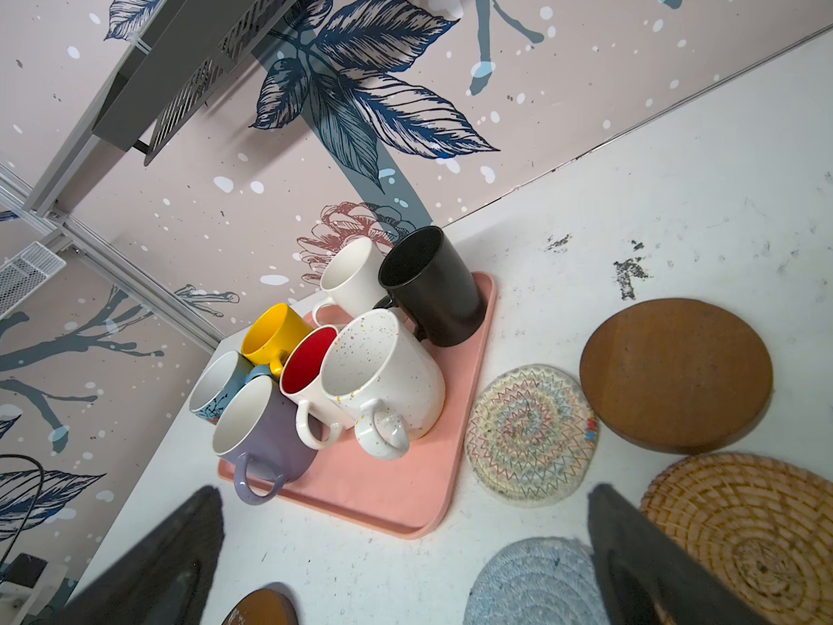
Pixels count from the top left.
[request] Are your fingers closer to the seven handled mugs or the plain brown round coaster located at (677, 373)?
[reply] seven handled mugs
[request] my fingertips and the golden rattan coaster located at (790, 536), less than 50 centimeters apart?
[reply] yes
[request] For alignment with the grey-blue crochet coaster located at (528, 588), is a rightward move of the end effector required?
[reply] yes
[request] Tell me whether the salmon-pink rectangular tray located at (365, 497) is left or right of the end effector.
[reply] left
[request] How much approach distance remains between the fingertips and the salmon-pink rectangular tray (centimeters)? Leave out the unit.
[reply] 16.3
